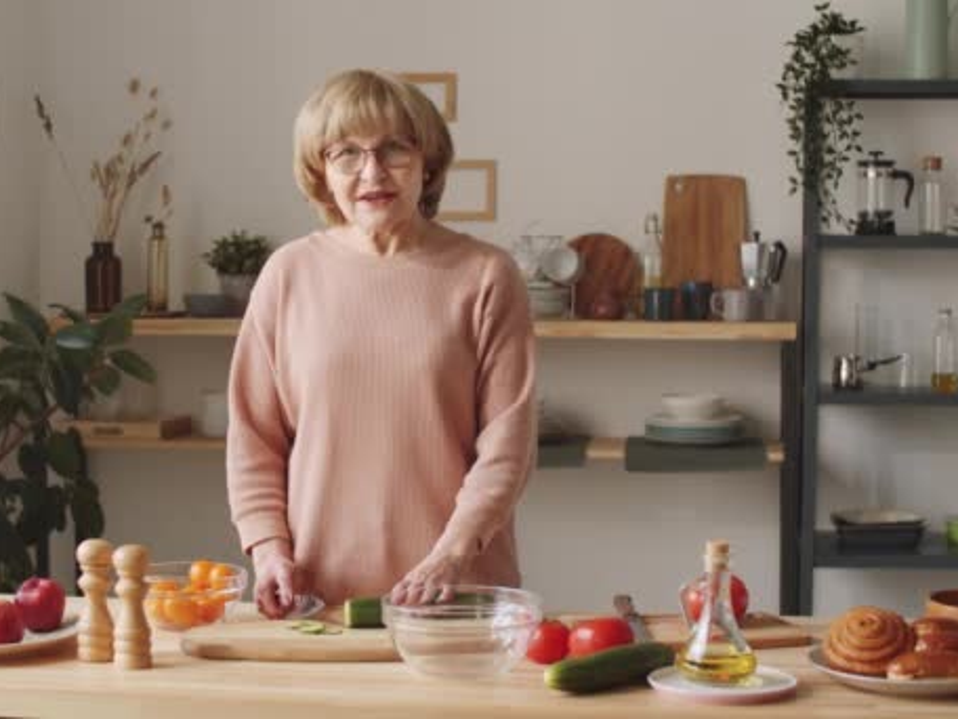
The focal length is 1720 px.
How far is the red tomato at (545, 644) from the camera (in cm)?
208.2
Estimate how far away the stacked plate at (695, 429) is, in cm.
450.4
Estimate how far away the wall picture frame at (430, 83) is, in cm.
475.4
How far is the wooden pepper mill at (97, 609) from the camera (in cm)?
209.0
